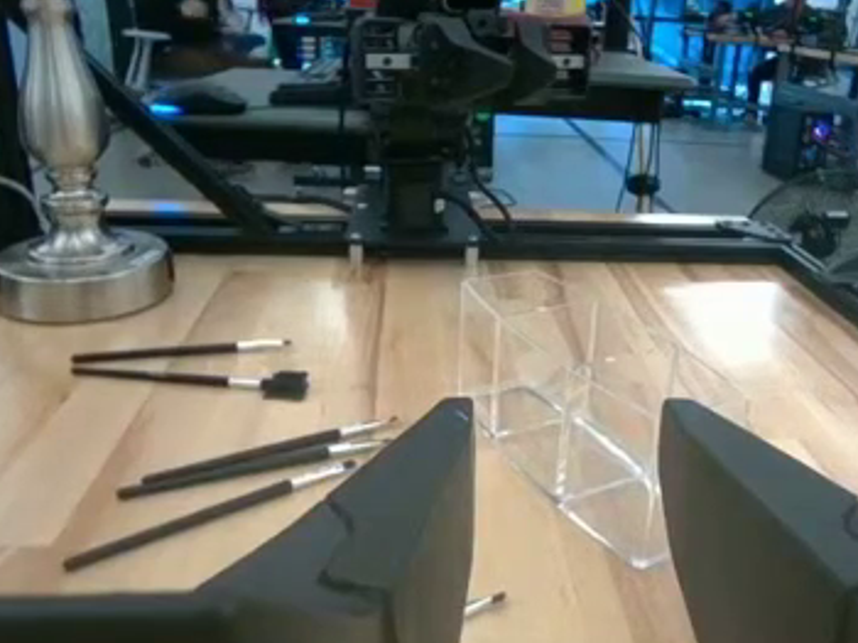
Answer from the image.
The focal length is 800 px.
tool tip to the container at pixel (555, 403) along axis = 35.2 cm.
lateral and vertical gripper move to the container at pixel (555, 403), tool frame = Right: 2.3 cm, down: 18.4 cm.
